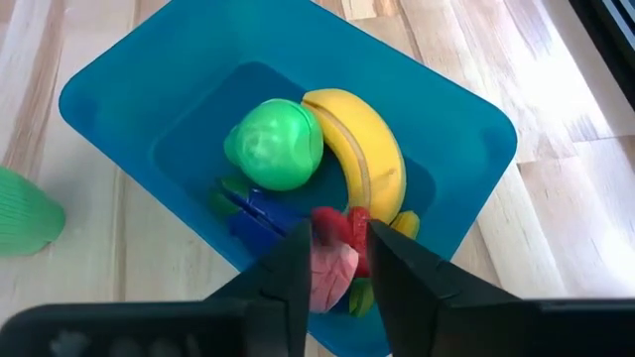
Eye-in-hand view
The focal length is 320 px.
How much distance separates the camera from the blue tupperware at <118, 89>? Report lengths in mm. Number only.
166
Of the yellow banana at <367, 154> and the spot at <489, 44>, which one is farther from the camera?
spot at <489, 44>
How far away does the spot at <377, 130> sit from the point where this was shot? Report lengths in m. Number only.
0.178
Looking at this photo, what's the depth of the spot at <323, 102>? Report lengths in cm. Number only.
18.8
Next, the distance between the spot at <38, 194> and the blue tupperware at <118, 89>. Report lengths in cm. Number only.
7.5
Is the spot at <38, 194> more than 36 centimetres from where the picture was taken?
nope
